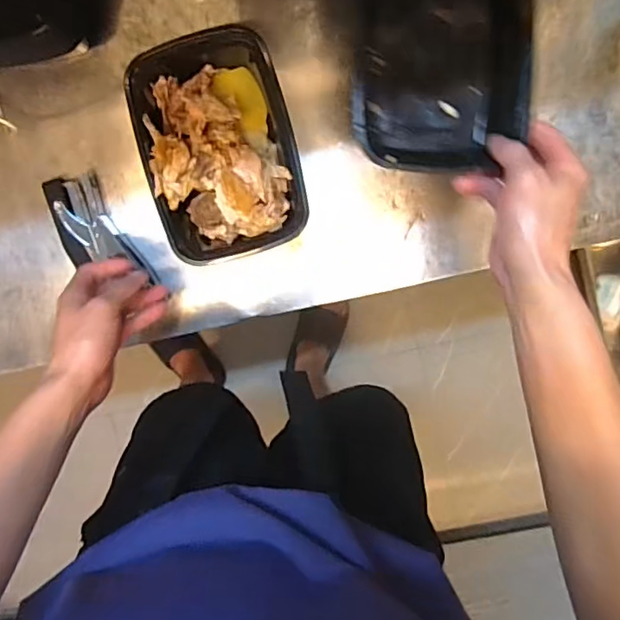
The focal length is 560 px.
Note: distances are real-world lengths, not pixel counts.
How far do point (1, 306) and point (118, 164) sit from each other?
0.208 m

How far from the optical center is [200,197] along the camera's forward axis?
53.6 centimetres

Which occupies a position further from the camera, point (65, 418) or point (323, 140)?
point (323, 140)

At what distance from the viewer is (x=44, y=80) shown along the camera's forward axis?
1.848ft

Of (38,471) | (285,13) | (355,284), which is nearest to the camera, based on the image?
(38,471)

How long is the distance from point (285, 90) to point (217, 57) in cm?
7.9

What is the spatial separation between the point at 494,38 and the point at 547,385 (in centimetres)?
28.5

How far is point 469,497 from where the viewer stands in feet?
4.719

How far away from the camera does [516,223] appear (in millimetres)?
404

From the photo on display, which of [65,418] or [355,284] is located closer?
[65,418]

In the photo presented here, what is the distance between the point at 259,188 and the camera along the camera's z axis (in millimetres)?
532

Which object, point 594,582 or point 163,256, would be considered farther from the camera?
point 163,256

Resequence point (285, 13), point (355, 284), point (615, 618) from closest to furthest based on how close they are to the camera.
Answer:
point (615, 618) < point (285, 13) < point (355, 284)

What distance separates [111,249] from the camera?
59.0cm

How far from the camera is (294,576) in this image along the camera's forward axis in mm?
373

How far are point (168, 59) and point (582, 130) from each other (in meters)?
0.432

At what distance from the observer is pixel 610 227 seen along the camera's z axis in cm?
61.1

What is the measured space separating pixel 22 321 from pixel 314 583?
44.0cm

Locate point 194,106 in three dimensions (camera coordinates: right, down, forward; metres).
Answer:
(-0.108, -0.191, 0.500)

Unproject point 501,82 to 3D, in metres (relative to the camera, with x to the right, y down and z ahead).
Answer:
(0.157, -0.191, 0.458)

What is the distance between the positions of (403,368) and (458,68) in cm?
108.1

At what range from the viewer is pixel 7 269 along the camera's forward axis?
0.602 meters

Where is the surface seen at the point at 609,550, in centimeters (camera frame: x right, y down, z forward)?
(18.0, 14.2, 36.9)
